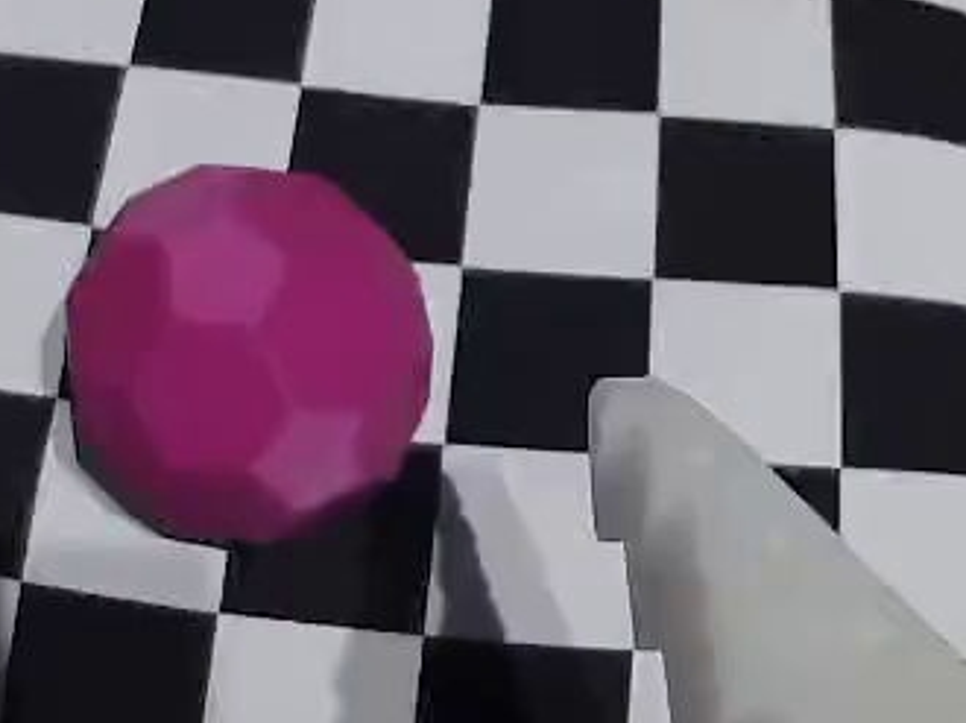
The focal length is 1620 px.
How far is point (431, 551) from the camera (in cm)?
15.3
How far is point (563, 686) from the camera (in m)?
0.146
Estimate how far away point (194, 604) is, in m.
0.149
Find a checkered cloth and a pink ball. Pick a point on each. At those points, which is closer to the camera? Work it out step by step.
Checkered cloth: pixel (771, 16), depth ≈ 18.6 cm
Pink ball: pixel (244, 311), depth ≈ 13.2 cm
Comparison: 13.2 < 18.6
Closer: pink ball
